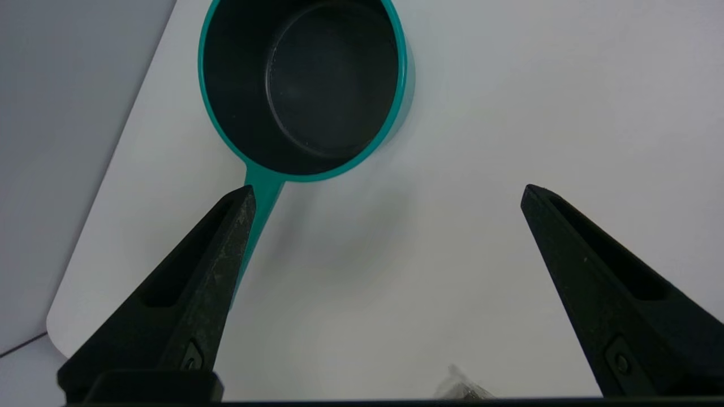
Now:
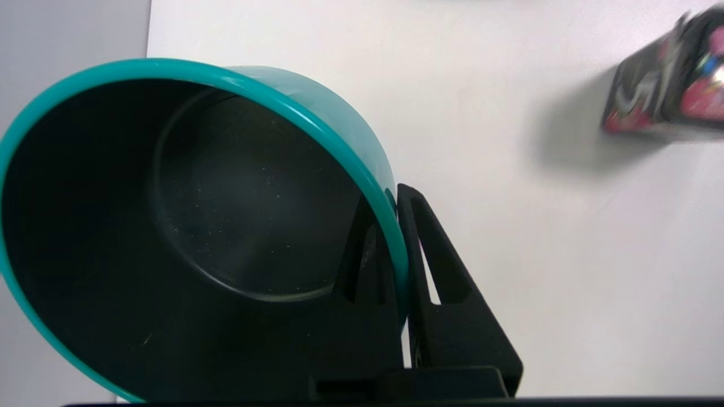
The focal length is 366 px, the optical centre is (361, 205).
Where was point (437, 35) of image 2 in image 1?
out of view
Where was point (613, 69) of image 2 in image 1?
out of view
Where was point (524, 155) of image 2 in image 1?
out of view
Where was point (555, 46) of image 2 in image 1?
out of view
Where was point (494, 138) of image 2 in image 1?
out of view
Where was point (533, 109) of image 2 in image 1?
out of view
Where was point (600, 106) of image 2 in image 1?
out of view
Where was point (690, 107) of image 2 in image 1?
out of view
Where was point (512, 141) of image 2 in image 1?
out of view
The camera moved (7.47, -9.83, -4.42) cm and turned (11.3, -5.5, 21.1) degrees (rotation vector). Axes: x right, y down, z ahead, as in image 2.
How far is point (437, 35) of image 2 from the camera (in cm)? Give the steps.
In image 1: out of view, so can't triangulate
Depth by eye ≈ 23.5 cm
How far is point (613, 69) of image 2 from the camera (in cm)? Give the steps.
In image 1: out of view, so can't triangulate
Depth by eye ≈ 20.7 cm
